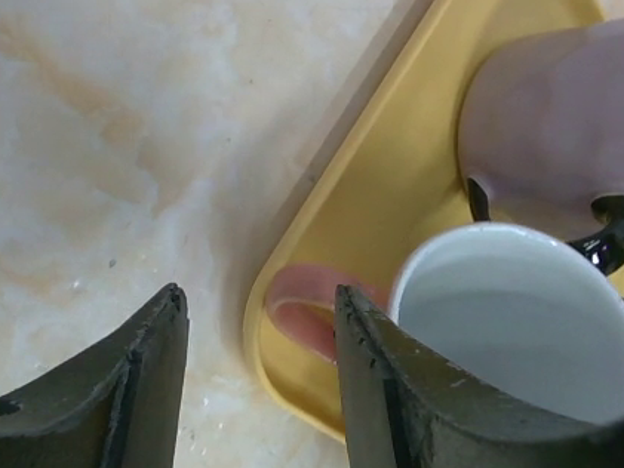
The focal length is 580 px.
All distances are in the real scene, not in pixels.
Going straight from the spot at pixel column 612, row 209 to the spot at pixel column 148, row 362 covers 15.2 cm.
From the viewpoint of this photo, the spot at pixel column 589, row 231 is 20.7 cm away.
The picture puts the spot at pixel column 148, row 362 at a depth of 9.9 cm.
The distance from the camera to the spot at pixel column 383, row 196 comes out to 22.8 cm.
The spot at pixel column 614, row 114 lies at roughly 18.8 cm from the camera.
The distance between the lens and the spot at pixel column 363, row 430 is 10.8 cm.
